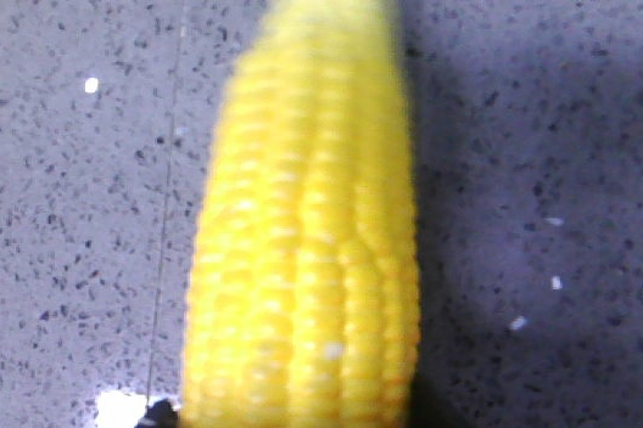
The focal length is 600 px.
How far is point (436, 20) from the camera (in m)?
0.147
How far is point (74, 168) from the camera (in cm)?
16.6
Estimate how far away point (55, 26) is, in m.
0.169
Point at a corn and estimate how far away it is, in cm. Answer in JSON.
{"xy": [302, 341], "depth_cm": 10.0}
